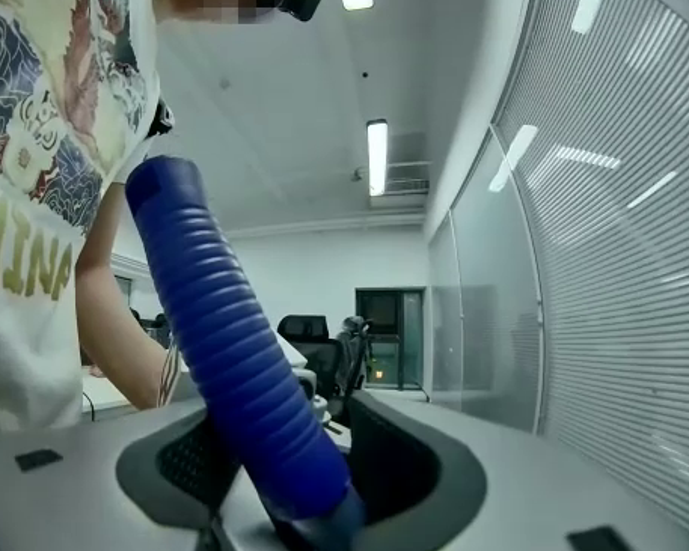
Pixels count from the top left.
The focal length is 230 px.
Now determine: pixel <389, 79> or pixel <508, 277>, which is farther from the camera?
pixel <389, 79>
Is it the case that pixel <450, 274> is closer to the camera than pixel <425, 309>?
Yes
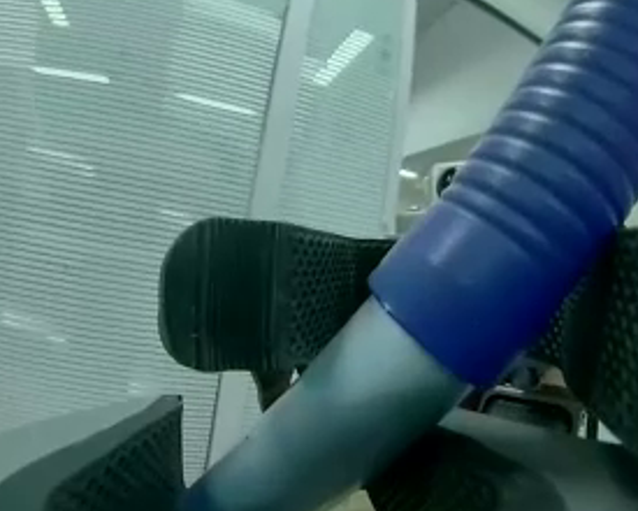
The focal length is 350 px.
Now determine: pixel <124, 154> or pixel <372, 112>, which is farther from the camera?
pixel <372, 112>
Is it the case that pixel <323, 170> is closer to the camera than pixel <207, 103>?
No
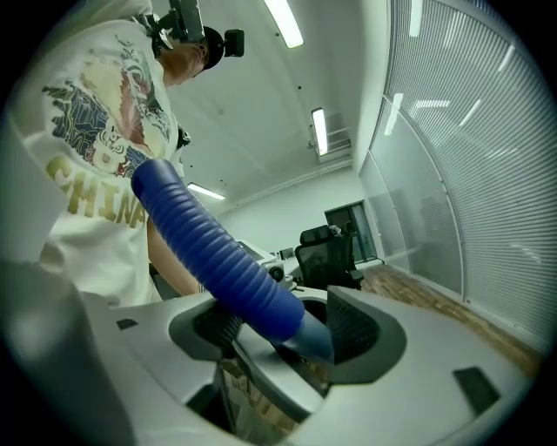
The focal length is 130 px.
Now determine: pixel <260, 205> or pixel <348, 148>, which is farther from the camera?
pixel <260, 205>
Is it the case that pixel <278, 150> is closer to the camera than pixel <316, 219>?
Yes
